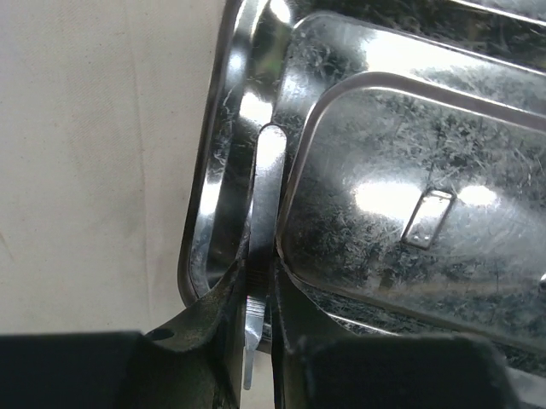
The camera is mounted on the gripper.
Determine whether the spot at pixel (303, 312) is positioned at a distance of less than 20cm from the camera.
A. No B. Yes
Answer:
B.
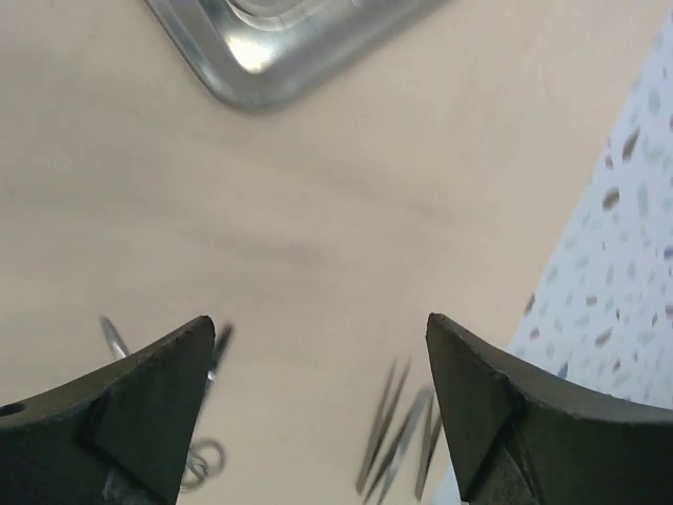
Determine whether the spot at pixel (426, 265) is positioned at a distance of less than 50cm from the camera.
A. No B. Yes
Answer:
B.
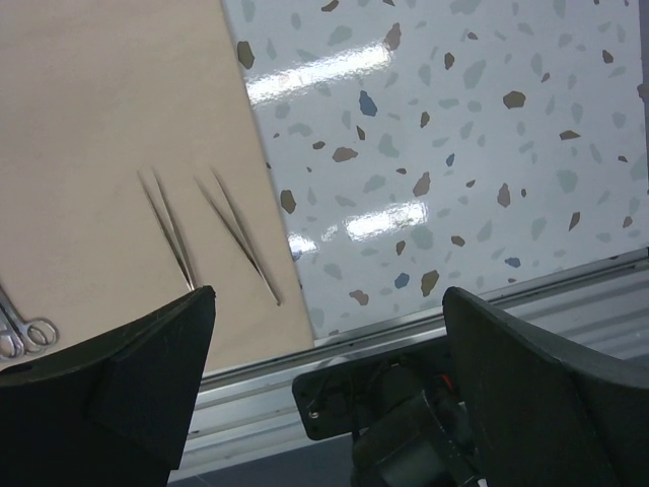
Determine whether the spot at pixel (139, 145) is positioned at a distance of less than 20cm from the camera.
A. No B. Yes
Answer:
A.
